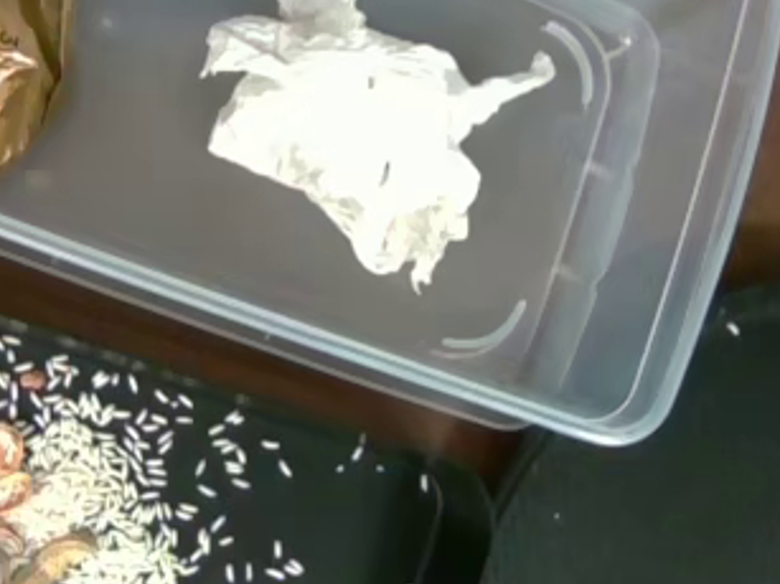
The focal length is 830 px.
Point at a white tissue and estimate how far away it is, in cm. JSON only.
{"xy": [349, 118], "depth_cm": 29.7}
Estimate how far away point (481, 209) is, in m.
0.35
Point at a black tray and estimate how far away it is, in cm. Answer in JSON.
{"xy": [382, 519], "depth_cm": 32.7}
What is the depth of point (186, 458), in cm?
31.6
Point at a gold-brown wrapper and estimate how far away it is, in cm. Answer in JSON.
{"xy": [3, 102], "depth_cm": 28.9}
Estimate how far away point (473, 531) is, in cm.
32.3
